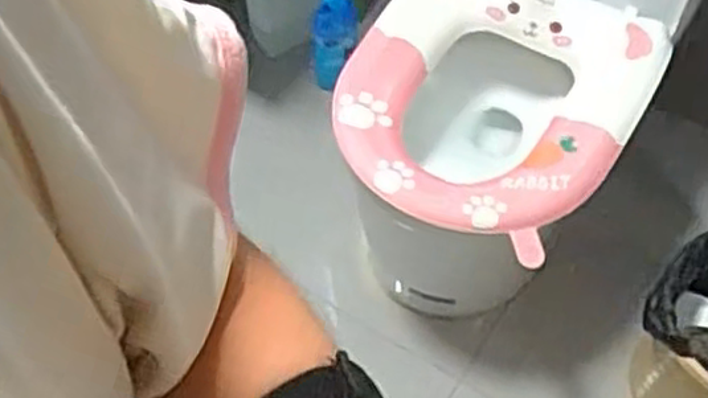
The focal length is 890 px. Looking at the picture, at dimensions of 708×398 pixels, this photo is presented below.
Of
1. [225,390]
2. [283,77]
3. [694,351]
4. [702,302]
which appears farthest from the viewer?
[283,77]

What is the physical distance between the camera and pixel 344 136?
3.878 feet

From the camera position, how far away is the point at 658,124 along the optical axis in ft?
4.831

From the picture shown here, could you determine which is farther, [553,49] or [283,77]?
[283,77]

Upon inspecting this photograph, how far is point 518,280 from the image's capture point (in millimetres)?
1484

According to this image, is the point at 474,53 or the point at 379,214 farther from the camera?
the point at 379,214

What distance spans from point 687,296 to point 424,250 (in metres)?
0.429

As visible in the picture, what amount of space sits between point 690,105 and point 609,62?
0.970 feet

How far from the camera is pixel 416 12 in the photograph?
52.26 inches

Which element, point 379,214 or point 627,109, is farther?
point 379,214

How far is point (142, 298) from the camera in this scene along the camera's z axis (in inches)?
10.96

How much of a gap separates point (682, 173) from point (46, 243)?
1383 millimetres

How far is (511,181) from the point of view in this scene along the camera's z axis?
44.05 inches

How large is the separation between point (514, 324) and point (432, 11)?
0.535 meters

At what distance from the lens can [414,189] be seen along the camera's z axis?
1.120 m

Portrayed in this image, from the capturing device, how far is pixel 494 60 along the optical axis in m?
1.317

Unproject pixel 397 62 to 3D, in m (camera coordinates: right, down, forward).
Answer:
(0.063, -0.196, 1.284)

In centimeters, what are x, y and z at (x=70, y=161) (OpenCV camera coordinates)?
(-7.4, -1.0, 23.1)

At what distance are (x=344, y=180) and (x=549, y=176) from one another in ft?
1.600

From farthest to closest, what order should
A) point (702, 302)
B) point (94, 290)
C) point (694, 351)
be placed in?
point (702, 302)
point (694, 351)
point (94, 290)

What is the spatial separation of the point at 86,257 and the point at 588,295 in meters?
1.298

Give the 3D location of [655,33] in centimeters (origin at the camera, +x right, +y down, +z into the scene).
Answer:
(39.8, -21.8, 118.4)

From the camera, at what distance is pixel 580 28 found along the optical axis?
1232 mm
